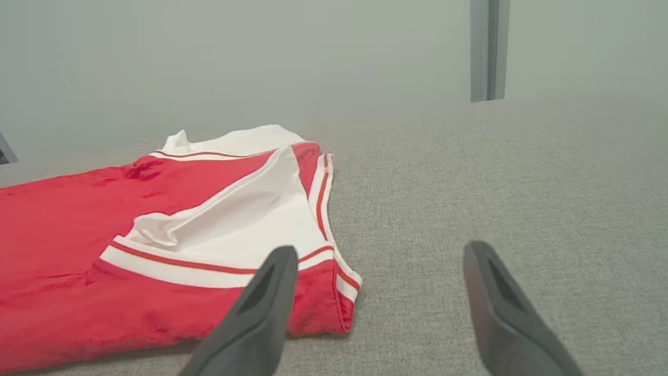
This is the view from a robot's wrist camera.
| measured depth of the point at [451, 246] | 25.1 cm |
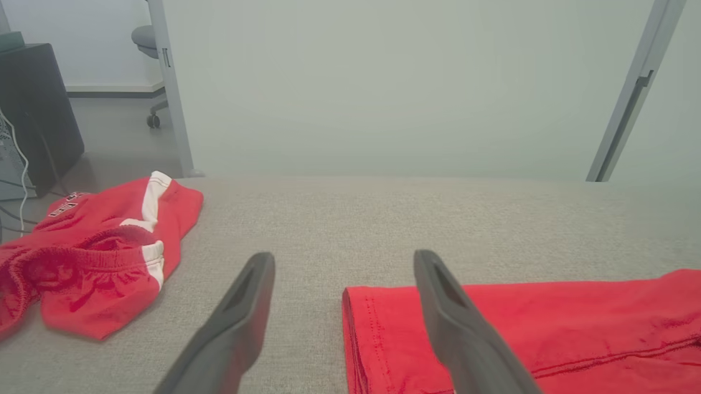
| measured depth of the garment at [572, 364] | 22.0 cm |
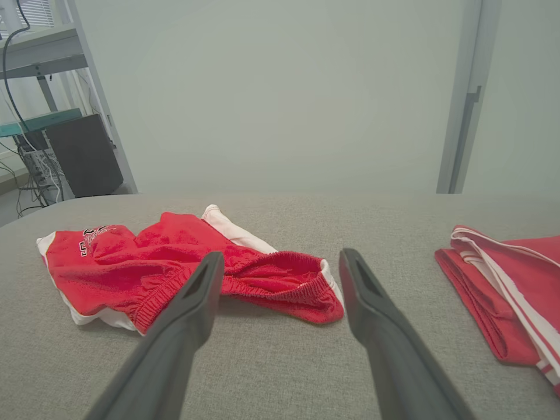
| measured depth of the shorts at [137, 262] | 25.3 cm |
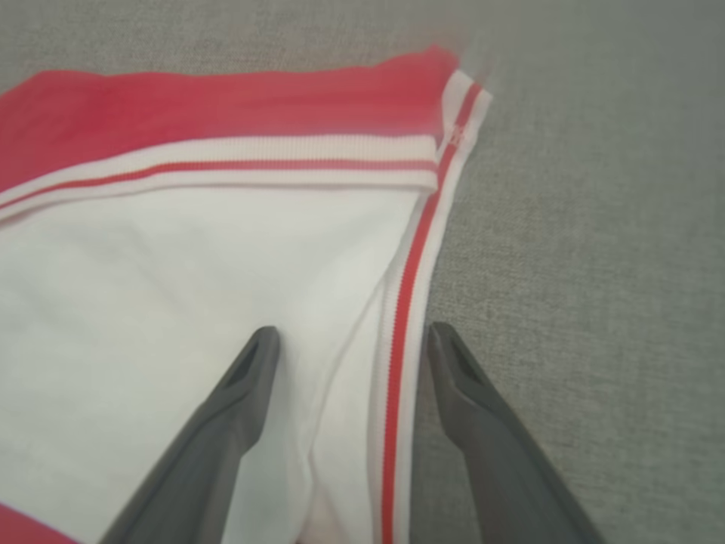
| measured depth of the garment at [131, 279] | 11.0 cm |
